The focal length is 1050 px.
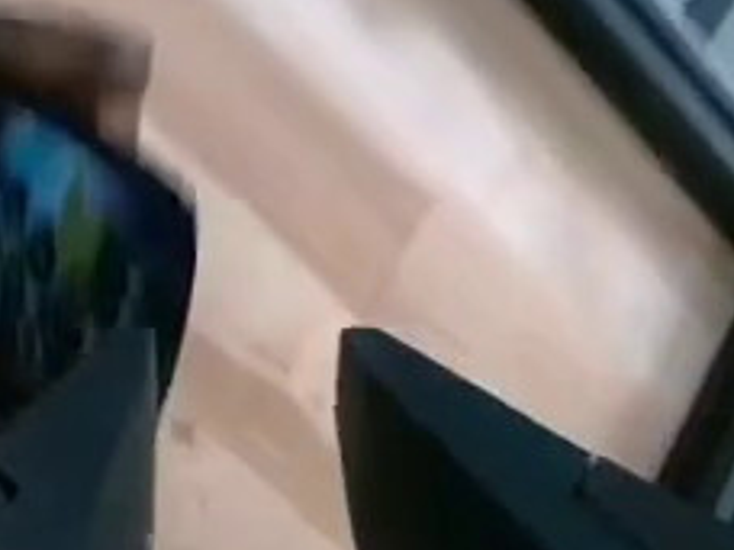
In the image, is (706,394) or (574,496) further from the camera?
(706,394)

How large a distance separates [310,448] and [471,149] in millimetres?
85

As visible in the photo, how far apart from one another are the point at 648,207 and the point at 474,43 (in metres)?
0.070

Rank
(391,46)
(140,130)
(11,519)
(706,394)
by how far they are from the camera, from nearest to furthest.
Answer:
(11,519) → (140,130) → (391,46) → (706,394)

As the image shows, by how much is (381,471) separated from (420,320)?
0.165 m

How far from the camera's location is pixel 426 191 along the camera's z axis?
0.853 feet

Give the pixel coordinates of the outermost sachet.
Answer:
[65,252]

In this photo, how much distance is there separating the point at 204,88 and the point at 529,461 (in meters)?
0.165

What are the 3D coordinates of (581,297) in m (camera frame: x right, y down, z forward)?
(0.053, 0.005, 0.286)

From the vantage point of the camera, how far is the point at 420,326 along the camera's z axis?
0.257 metres

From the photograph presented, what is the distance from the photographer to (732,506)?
11.24 inches

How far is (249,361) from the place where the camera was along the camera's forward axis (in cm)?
23.0

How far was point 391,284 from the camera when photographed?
25.3 centimetres

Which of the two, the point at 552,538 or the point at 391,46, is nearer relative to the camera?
the point at 552,538

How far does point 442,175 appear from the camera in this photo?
0.263 m

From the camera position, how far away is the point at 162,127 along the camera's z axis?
0.724 feet

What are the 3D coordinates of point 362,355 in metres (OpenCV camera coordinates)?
(-0.001, 0.007, 0.099)

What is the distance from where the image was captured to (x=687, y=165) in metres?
0.302
